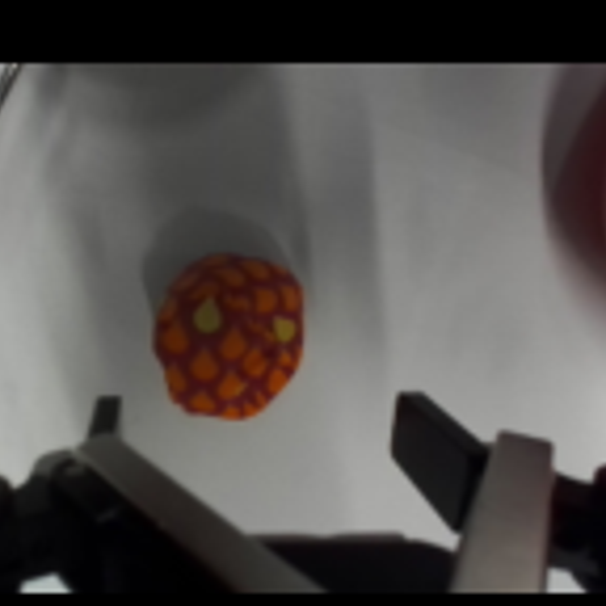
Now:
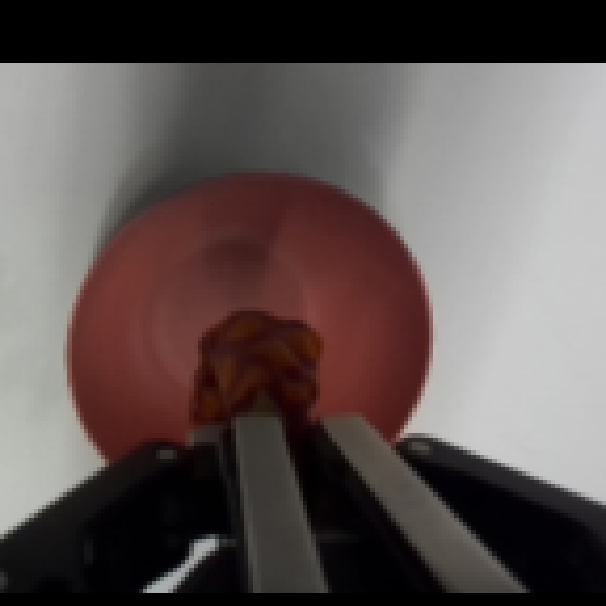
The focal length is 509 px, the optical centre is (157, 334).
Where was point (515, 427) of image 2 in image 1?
out of view
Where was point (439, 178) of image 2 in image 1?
out of view
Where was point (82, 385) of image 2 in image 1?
out of view
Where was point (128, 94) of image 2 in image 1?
out of view
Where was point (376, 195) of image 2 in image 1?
out of view
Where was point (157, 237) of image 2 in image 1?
out of view
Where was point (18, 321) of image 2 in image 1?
[459, 265]
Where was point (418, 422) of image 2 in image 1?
out of view
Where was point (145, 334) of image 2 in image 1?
out of view
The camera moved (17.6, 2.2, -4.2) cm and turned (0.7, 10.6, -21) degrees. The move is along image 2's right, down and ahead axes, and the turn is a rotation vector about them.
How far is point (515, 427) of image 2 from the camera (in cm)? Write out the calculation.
Same point in image 1: out of view, so can't triangulate
Depth ~ 32.9 cm
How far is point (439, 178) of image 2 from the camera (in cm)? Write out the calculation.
Same point in image 1: out of view, so can't triangulate
Depth ~ 28.2 cm
